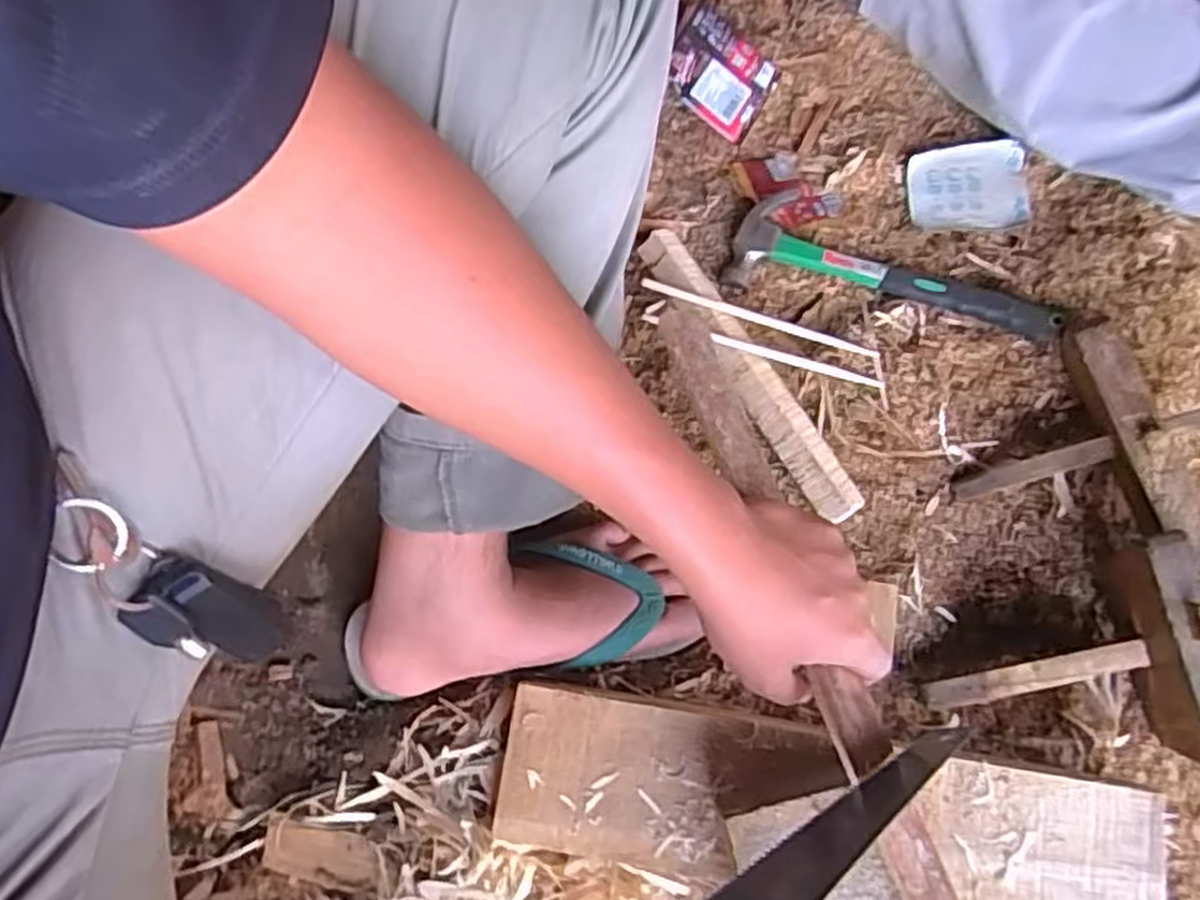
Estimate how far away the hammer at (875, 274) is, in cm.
65.9
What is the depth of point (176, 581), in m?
0.34
